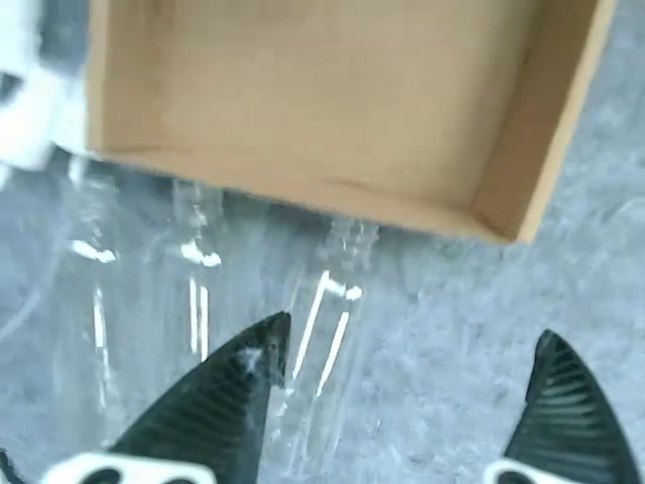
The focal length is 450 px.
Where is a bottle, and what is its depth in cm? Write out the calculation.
Pixel: (186, 301)
Edges: (147, 290), (226, 289)
Apparent span = sqrt((226 - 147)^2 + (290 - 289)^2) = 79 px
True span: about 3.6 cm
Distance from the camera = focal length * true span / apparent span = 450 * 3.6 / 79 = 20.5 cm
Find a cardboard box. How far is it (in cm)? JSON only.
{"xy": [424, 115], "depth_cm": 18.3}
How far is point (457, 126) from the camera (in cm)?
18.4
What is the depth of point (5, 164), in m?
0.194
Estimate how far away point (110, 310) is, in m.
0.213
